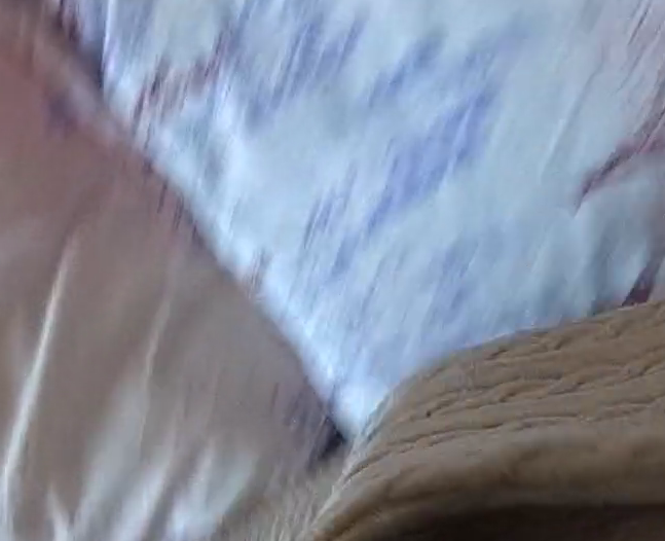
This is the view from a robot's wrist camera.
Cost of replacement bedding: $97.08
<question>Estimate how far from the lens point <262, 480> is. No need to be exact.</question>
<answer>approximately 31 cm</answer>
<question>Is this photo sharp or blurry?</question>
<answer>It is blurry, with streaks that look like motion blur across much of the view.</answer>
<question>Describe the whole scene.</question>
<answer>This is a blurry close-up of what look like fabrics. A pale, bluish-white material with purple-blue and dark reddish marks fills the upper part, and a smooth, shiny brownish-pink surface is on the left. At the lower right is a tan, ridged item that looks like stitched or textured material.</answer>
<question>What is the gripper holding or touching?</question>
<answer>No gripper can be clearly made out in this photo, so I can't tell whether it is holding or touching anything.</answer>
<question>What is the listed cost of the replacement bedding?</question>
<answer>The replacement bedding is listed at $97.08.</answer>
